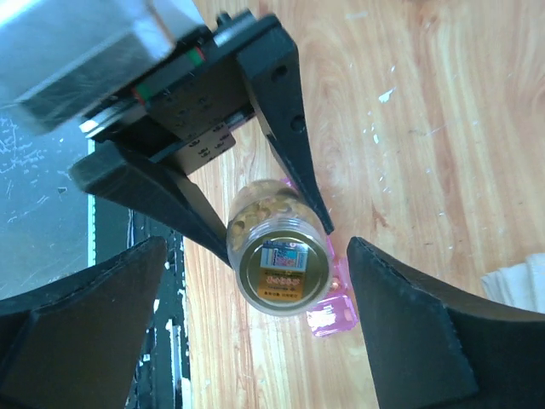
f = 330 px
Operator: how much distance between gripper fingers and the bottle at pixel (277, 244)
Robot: 2.0 cm.
